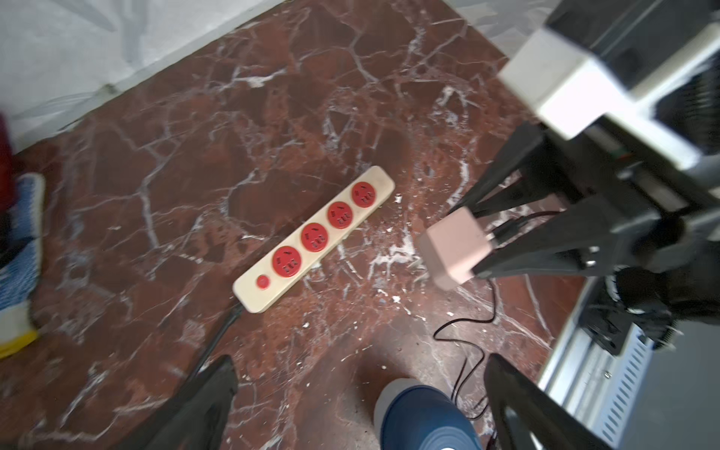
which way does the pink plug adapter at column 453, row 244 need to move to get to the beige power strip at column 283, row 266? left or right? left
Can you confirm whether the pink plug adapter at column 453, row 244 is narrower than 80 mm? yes
Does the width of the beige power strip at column 283, row 266 exceed 30 mm? yes
Benchmarked against the pink plug adapter at column 453, row 244, is the beige power strip at column 283, row 266 farther or closer from the viewer's standpoint? farther
